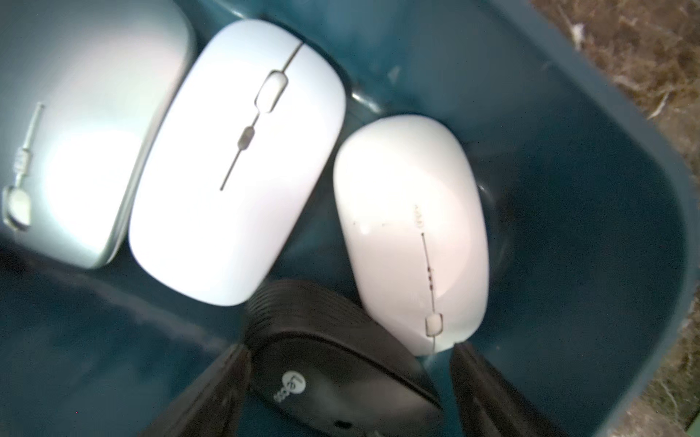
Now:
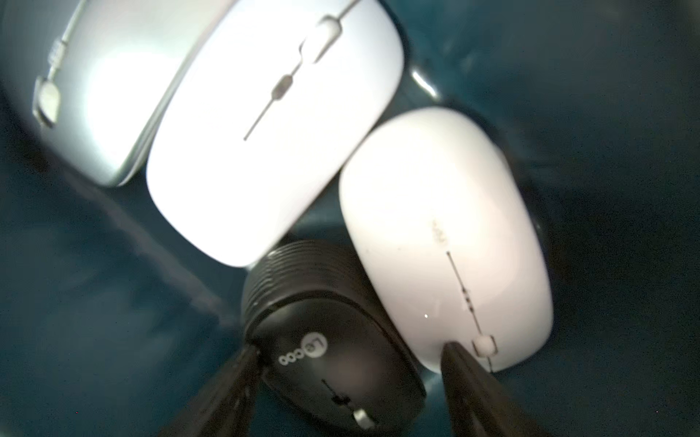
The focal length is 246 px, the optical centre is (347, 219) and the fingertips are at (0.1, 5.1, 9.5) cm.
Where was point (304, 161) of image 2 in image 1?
[277, 194]
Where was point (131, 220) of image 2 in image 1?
[123, 293]
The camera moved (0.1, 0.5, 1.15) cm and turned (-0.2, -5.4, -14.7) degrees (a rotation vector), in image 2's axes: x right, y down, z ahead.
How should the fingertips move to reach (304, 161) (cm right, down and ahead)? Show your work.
Match in image 1: (277, 194)
Lens distortion: small, but non-square pixels can throw off triangulation
Estimated depth ≈ 8.2 cm
Right of the camera = (x - centre x) · depth / focal length = (304 - 347) · 8.2 / 246 = -1.4 cm
Down from the camera = (y - centre y) · depth / focal length = (161 - 219) · 8.2 / 246 = -1.9 cm
Offset = (right, down, depth) - fingertips = (-1.4, -1.9, 8.2) - (0.1, 5.1, 9.5) = (-1.5, -7.0, -1.3) cm
Between the fingers? no
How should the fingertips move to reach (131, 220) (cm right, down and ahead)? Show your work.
Match in image 1: (123, 293)
Lens distortion: small, but non-square pixels can throw off triangulation
Estimated depth ≈ 10.9 cm
Right of the camera = (x - centre x) · depth / focal length = (131 - 347) · 10.9 / 246 = -9.6 cm
Down from the camera = (y - centre y) · depth / focal length = (220 - 219) · 10.9 / 246 = 0.0 cm
Offset = (right, down, depth) - fingertips = (-9.6, 0.0, 10.9) - (0.1, 5.1, 9.5) = (-9.7, -5.1, 1.4) cm
Between the fingers? no
